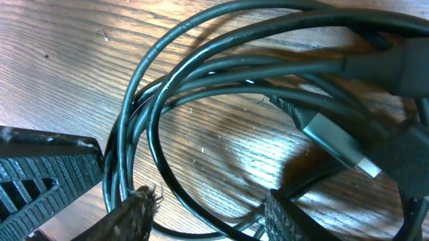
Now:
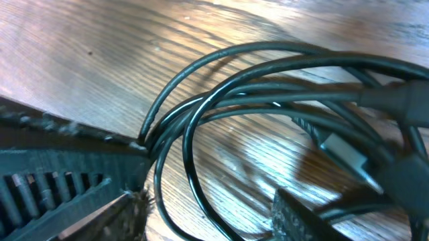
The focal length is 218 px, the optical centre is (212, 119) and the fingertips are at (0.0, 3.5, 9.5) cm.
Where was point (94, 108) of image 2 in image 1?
[63, 112]
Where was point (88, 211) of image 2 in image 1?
[40, 219]
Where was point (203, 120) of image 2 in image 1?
[167, 108]
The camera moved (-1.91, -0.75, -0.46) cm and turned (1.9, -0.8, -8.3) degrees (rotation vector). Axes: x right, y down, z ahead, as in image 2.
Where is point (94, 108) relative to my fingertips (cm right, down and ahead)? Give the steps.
In image 1: (63, 112)
Lens distortion: small
Corrected for the turn = (63, 112) rotated by (-1.9, 0.8, 8.3) degrees = (70, 98)
Disparity in x = 70 - 94 = -24 px
Pixels from centre = 70 - 212 = -142 px
Depth = (focal length * move right - pixels from centre * move ahead) / disparity = (218 * (-1.91) - (-142) * (-0.46)) / (-24) = (-416.38 - 65.32) / (-24) = -481.7 / (-24) = 20.1 cm
Right of the camera = (x - centre x) * depth / focal length = (94 - 212) * 20.1 / 218 = -10.9 cm
Down from the camera = (y - centre y) * depth / focal length = (108 - 119) * 20.1 / 218 = -1.0 cm
From the fingertips = (right, down, depth) - fingertips = (-10.9, -1.0, 20.1) - (0.0, 3.5, 9.5) = (-10.9, -4.5, 10.6) cm
Would the fingertips close on that exact spot? no
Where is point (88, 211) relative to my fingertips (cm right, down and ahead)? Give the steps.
In image 1: (40, 219)
Lens distortion: small
Corrected for the turn = (40, 219) rotated by (-1.9, 0.8, 8.3) degrees = (29, 201)
Disparity in x = 29 - 88 = -59 px
Pixels from centre = 29 - 212 = -183 px
Depth = (focal length * move right - pixels from centre * move ahead) / disparity = (218 * (-1.91) - (-183) * (-0.46)) / (-59) = (-416.38 - 84.18) / (-59) = -500.56 / (-59) = 8.5 cm
Right of the camera = (x - centre x) * depth / focal length = (88 - 212) * 8.5 / 218 = -4.8 cm
Down from the camera = (y - centre y) * depth / focal length = (211 - 119) * 8.5 / 218 = 3.6 cm
From the fingertips = (right, down, depth) - fingertips = (-4.8, 3.6, 8.5) - (0.0, 3.5, 9.5) = (-4.8, 0.1, -1.0) cm
Would the fingertips close on that exact spot? maybe
